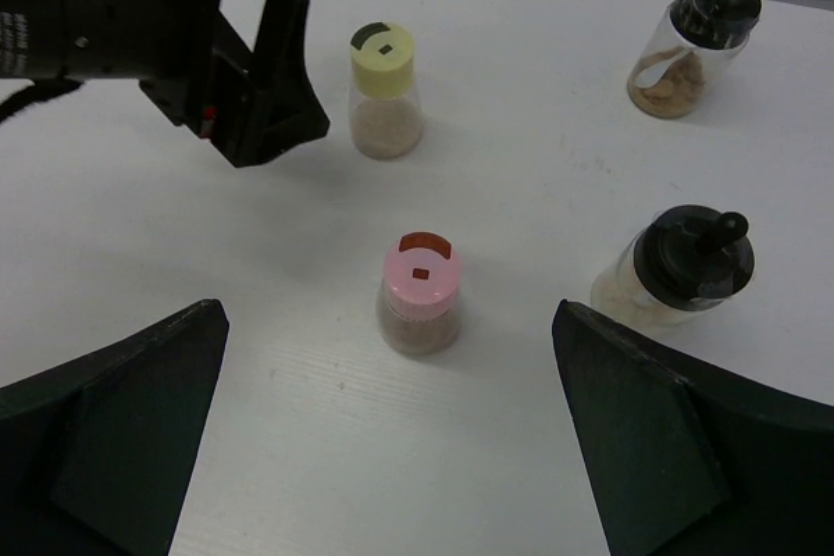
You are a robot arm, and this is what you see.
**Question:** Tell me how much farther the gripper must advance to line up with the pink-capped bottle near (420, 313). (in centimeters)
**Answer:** 9.6 cm

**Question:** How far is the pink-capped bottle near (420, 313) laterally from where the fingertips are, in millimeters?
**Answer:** 20 mm to the right

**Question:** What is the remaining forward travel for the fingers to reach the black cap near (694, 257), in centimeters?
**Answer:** 11.5 cm

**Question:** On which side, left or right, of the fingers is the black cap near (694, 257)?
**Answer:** Right

